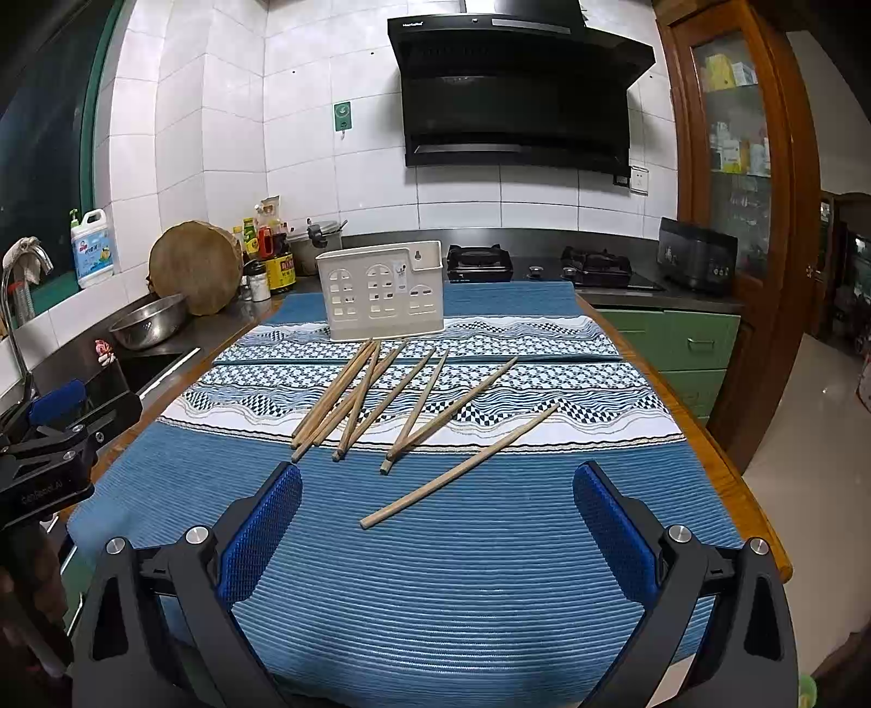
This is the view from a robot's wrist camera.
Which vertical edge of the picture, left or right, is furthest from the round wooden board seen at (195, 259)? -> right
When adding a border on one side to centre the round wooden board seen at (195, 259), which side gets the border, right or left? -> left
